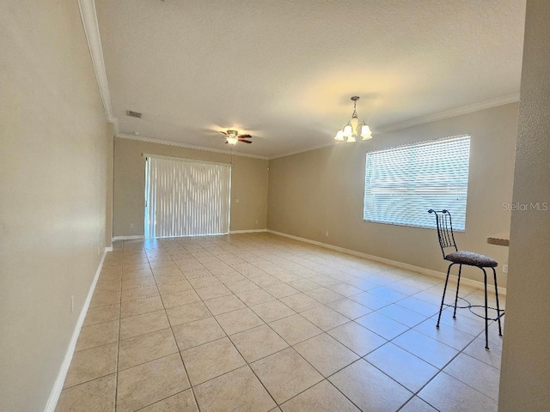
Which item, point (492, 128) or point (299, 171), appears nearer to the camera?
point (492, 128)

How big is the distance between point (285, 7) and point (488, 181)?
11.3 feet

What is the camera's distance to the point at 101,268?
3543mm

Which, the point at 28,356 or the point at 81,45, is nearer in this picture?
the point at 28,356

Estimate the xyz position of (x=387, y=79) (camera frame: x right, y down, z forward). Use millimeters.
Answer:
(1304, -1474, 2672)

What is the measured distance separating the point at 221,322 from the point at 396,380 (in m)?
1.48

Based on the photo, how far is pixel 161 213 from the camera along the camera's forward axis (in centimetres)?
612

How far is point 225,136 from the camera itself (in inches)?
210

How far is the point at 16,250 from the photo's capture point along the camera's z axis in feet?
2.96

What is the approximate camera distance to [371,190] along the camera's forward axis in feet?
15.5

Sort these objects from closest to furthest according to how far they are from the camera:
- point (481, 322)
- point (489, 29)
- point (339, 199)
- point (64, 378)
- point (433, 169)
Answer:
1. point (64, 378)
2. point (489, 29)
3. point (481, 322)
4. point (433, 169)
5. point (339, 199)

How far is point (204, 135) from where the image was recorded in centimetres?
539

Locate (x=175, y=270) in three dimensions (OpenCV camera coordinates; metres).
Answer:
(-1.56, 1.02, 3.62)

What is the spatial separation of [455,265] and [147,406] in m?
4.19

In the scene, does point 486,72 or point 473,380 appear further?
point 486,72

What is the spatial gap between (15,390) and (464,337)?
9.87ft

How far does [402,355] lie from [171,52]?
3465 millimetres

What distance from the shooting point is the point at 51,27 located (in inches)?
48.4

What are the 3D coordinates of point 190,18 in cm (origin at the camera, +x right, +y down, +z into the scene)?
(-70, -155, 190)

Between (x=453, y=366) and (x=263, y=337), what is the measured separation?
1452 millimetres

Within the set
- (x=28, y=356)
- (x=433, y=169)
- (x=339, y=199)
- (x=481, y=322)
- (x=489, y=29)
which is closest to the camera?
(x=28, y=356)

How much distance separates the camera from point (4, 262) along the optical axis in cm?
81

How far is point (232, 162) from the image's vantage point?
724 centimetres
